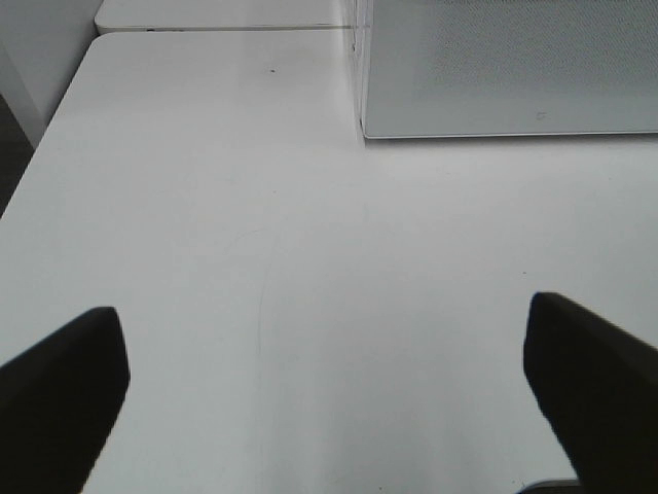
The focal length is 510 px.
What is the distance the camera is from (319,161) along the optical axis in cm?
52.5

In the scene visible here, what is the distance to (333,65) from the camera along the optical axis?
25.22 inches

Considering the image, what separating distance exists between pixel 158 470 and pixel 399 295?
213 mm

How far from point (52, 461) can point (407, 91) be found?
1.453ft

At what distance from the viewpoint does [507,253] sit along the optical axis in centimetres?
44.4

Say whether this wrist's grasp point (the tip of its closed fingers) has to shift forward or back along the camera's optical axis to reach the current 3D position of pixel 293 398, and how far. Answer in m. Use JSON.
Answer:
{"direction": "forward", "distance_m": 0.240}

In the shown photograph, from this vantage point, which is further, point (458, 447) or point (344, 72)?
point (344, 72)

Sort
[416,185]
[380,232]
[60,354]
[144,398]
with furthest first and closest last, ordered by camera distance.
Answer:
1. [416,185]
2. [380,232]
3. [144,398]
4. [60,354]

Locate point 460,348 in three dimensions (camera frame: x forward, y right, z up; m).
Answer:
(0.386, 0.101, -0.094)

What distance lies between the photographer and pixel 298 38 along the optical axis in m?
0.684

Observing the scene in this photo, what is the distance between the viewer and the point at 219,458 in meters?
0.335

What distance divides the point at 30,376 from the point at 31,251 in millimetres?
419

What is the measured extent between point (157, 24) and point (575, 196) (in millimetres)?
575

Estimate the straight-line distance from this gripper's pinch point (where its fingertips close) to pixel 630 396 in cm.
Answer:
6.2

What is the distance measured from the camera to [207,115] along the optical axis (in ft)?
1.889

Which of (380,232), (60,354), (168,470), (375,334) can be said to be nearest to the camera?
(60,354)

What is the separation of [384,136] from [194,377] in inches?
11.61

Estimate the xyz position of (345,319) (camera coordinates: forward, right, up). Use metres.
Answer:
(0.402, 0.015, -0.075)

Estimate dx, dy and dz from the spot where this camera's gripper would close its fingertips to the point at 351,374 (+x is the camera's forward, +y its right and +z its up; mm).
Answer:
(252, 18, -78)

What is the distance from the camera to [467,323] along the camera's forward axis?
39.9 centimetres

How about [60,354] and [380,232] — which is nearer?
[60,354]

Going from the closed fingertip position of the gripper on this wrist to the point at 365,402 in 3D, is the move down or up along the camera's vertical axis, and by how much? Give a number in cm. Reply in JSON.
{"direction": "down", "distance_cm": 9.4}

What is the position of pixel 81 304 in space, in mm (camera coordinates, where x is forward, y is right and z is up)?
(414, -198, -64)

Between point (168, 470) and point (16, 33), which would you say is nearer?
point (168, 470)

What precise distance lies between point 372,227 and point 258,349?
15.3 centimetres

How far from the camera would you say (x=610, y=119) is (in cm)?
51.6

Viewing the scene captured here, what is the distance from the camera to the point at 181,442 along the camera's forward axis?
34.2cm
